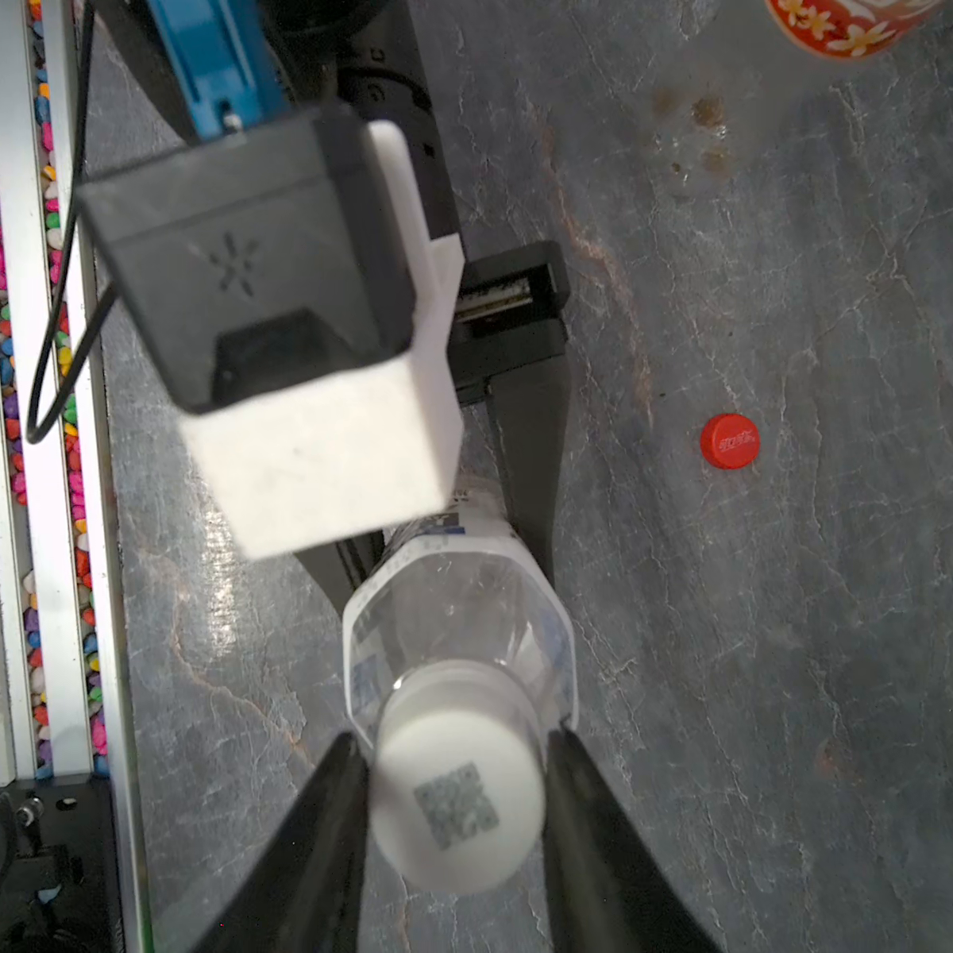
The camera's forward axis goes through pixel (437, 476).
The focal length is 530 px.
Input: Compute the offset of the shorter bottle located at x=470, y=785 from the fingertips (where they meet when closed) in the camera frame, x right, y down, z forward, in centimeters.
Output: [0.3, -0.2, -0.8]
